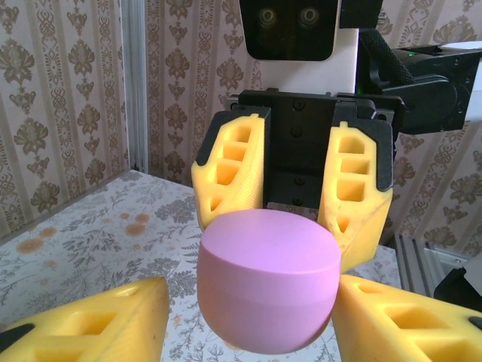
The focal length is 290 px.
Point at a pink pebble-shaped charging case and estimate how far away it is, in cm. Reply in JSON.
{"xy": [268, 263], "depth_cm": 6.7}
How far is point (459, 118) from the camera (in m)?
0.22
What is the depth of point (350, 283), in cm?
8.0
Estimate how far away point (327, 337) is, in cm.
44.3
